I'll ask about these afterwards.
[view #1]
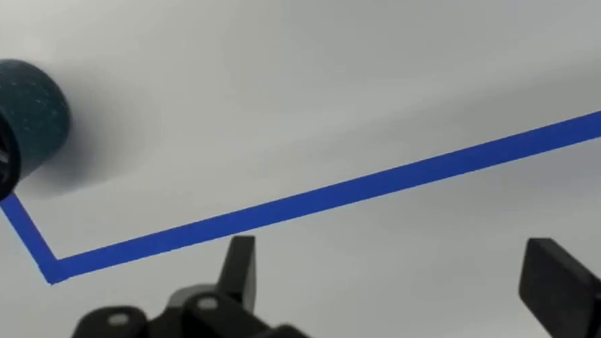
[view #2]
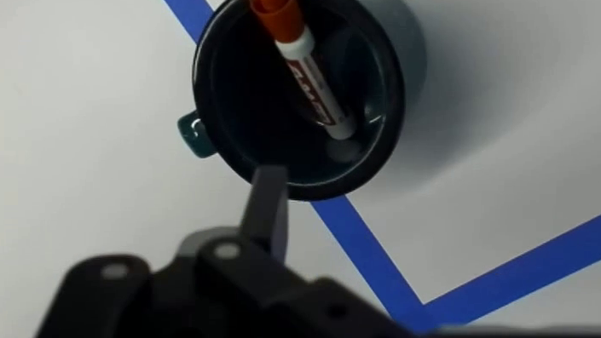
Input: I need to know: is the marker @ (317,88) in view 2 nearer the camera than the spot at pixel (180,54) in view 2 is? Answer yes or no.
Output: Yes.
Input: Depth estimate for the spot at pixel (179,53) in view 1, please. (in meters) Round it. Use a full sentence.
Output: From where the picture was taken, the spot at pixel (179,53) in view 1 is about 0.43 meters away.
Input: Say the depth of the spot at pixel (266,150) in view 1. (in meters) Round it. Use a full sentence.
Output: Along the camera's viewing axis, the spot at pixel (266,150) in view 1 is 0.46 meters out.
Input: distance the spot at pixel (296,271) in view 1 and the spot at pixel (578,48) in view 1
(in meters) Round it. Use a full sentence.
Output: Taking depth into account, the spot at pixel (296,271) in view 1 and the spot at pixel (578,48) in view 1 are 0.32 meters apart.
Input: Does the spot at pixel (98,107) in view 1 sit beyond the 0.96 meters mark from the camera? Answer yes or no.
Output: No.
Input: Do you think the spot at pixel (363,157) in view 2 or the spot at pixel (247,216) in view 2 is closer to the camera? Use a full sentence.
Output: Weighing the spot at pixel (363,157) in view 2 against the spot at pixel (247,216) in view 2 for camera distance, the nearer is the spot at pixel (247,216) in view 2.
